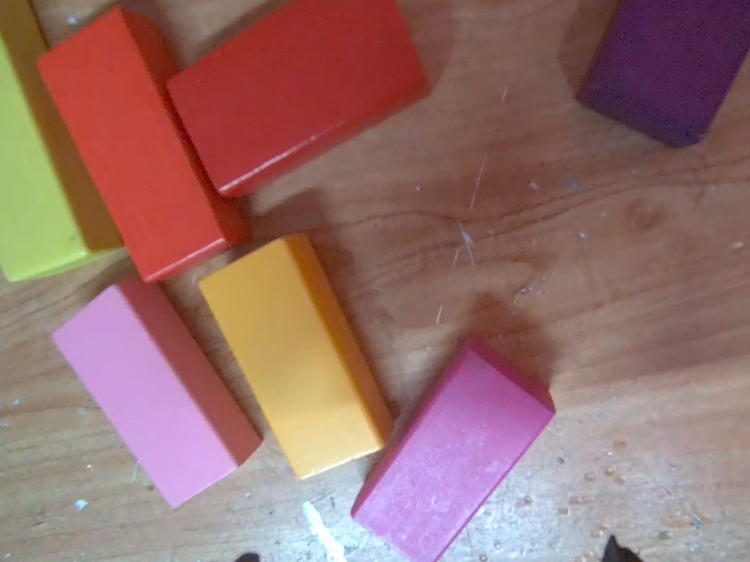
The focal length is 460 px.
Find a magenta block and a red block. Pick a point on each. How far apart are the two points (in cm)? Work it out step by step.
Magenta block: pixel (486, 413), depth: about 12.2 cm
Red block: pixel (320, 70), depth: about 11.0 cm
Offset across the image: about 9.0 cm
Depth offset = 12.2 - 11.0 = 1.2 cm
Distance = sqrt(offset across the image^2 + depth offset^2) = sqrt(9.0^2 + 1.2^2) = 9.1 cm
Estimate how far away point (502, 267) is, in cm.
13.0
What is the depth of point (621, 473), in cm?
13.8
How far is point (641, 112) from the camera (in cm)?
10.5
